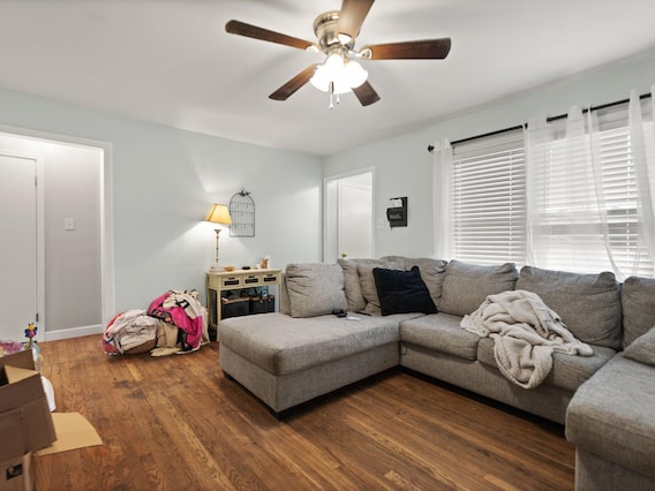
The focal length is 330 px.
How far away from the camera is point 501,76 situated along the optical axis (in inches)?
105

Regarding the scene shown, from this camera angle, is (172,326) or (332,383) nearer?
(332,383)

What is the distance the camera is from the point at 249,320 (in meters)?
2.63

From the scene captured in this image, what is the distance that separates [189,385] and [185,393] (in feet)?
0.46

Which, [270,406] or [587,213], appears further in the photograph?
[587,213]

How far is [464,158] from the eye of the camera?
11.4ft

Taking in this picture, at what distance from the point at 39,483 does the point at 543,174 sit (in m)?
3.89

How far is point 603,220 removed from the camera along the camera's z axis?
249cm

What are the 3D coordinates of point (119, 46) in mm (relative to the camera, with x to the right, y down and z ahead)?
(-1446, -1386, 2346)

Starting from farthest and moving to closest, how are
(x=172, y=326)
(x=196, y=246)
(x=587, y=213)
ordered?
1. (x=196, y=246)
2. (x=172, y=326)
3. (x=587, y=213)

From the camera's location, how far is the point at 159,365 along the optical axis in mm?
3048

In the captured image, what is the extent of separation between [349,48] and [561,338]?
2.27 metres

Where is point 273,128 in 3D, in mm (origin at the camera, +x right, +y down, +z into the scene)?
(-639, -1412, 3993)

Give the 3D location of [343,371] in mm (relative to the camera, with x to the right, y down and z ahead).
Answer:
(118, 919, 2388)

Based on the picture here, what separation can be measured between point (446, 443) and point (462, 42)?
255 cm

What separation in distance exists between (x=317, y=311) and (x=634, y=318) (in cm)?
221

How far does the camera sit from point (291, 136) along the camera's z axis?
14.2ft

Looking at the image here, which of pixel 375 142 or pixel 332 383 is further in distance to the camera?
pixel 375 142

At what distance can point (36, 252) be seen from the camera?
12.2 feet

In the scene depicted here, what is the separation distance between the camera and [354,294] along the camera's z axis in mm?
3215

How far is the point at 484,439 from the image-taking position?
1.86 m

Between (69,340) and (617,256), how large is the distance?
5.39m

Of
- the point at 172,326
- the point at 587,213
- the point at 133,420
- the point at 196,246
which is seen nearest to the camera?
the point at 133,420
